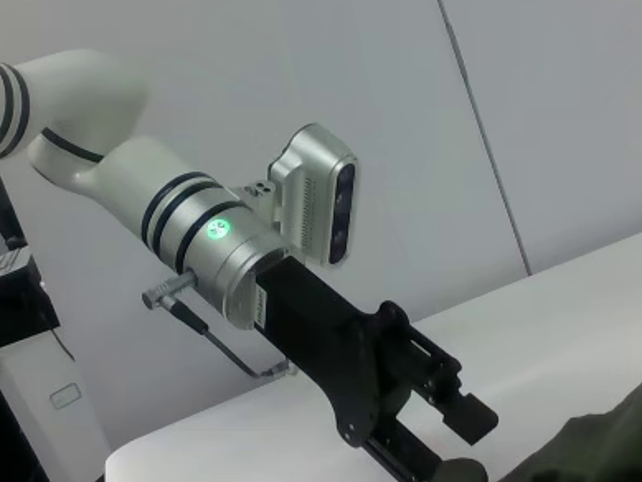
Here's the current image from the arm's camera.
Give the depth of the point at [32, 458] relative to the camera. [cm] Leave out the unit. 173.3
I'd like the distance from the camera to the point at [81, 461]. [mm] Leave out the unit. 1726
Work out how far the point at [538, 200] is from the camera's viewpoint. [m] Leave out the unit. 0.895
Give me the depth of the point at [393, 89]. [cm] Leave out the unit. 86.3
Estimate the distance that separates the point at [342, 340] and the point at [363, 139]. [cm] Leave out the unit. 37.5
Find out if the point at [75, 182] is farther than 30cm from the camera Yes
